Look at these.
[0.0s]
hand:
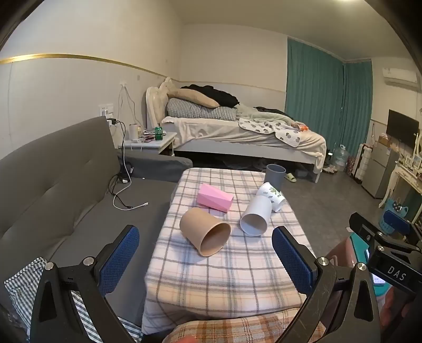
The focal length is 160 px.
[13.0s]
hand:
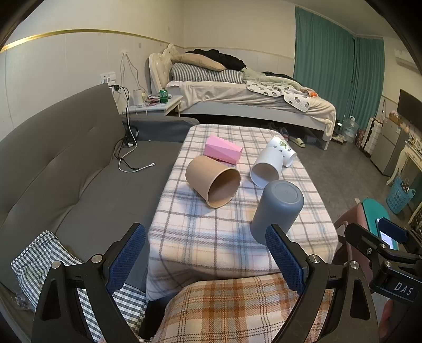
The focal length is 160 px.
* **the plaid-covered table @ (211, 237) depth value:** 28 cm
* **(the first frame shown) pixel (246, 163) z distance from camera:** 205 cm
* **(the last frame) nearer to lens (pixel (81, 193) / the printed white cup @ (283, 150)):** The printed white cup @ (283, 150)
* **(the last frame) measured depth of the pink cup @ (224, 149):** 43 cm
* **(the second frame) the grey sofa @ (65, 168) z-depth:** 53 cm
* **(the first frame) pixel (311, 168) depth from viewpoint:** 181 cm
